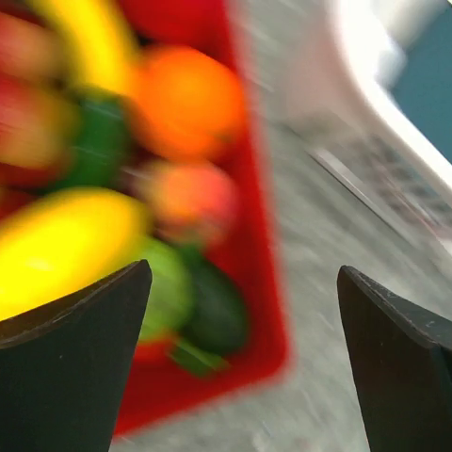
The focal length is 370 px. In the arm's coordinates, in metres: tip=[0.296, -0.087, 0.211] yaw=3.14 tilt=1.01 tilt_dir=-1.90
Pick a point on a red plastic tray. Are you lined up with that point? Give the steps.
Red plastic tray: at (161, 391)
Where the gripper would land, going straight down: (172, 260)
Offset right in the picture ≈ -0.001 m
Offset up in the picture ≈ -0.098 m
Picture right, in the arm's axes = (cos(yaw), sin(yaw)) = (cos(3.14), sin(3.14)) = (-1.000, 0.002)
Picture up, in the arm's axes = (-sin(yaw), cos(yaw)) = (-0.002, -1.000)
Move = offset right · picture right + offset up · picture up = -0.001 · (-1.000, 0.002) + (-0.098) · (-0.002, -1.000) = (0.001, 0.098) m
Goal = tip + move = (0.296, -0.087) + (0.001, 0.098) = (0.297, 0.011) m
Distance to move = √(0.001² + 0.098²) = 0.098 m
Lined up (within 0.02 m)? 0.098 ≥ 0.02, so no
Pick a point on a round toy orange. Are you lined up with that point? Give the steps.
Round toy orange: at (188, 98)
Where the gripper would land, going straight down: (172, 260)
Offset right in the picture ≈ 0.001 m
Offset up in the picture ≈ 0.104 m
Picture right, in the arm's axes = (cos(yaw), sin(yaw)) = (cos(3.14), sin(3.14)) = (-1.000, 0.002)
Picture up, in the arm's axes = (-sin(yaw), cos(yaw)) = (-0.002, -1.000)
Move = offset right · picture right + offset up · picture up = 0.001 · (-1.000, 0.002) + 0.104 · (-0.002, -1.000) = (-0.001, -0.104) m
Goal = tip + move = (0.296, -0.087) + (-0.001, -0.104) = (0.295, -0.191) m
Distance to move = √((-0.001)² + (-0.104)²) = 0.104 m
Lined up (within 0.02 m)? 0.104 ≥ 0.02, so no
